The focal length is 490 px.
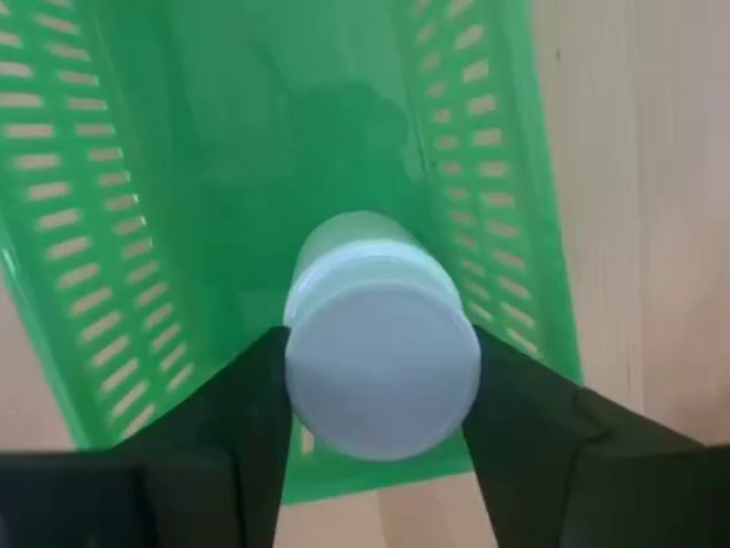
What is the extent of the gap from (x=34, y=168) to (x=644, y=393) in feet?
0.638

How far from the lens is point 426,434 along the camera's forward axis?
90 millimetres

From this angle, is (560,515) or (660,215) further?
(660,215)

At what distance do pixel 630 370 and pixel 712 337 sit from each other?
27mm

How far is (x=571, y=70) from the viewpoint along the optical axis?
5.75 inches

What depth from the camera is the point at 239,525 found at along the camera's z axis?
0.062 metres

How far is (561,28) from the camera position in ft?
0.469

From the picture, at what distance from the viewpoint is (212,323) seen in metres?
0.160

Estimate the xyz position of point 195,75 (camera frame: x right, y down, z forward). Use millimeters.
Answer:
(-50, -58, 140)

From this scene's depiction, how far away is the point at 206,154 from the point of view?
0.478 feet

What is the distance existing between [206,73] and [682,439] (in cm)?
13.9

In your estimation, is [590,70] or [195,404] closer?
[195,404]

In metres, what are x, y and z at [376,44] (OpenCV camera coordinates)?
(0.003, -0.065, 0.140)

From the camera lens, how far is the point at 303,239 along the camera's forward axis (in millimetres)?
155

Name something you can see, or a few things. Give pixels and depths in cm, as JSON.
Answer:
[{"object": "bottle", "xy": [377, 350], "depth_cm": 8.6}]

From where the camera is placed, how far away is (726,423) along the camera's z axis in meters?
0.179

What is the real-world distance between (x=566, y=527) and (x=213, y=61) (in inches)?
5.46
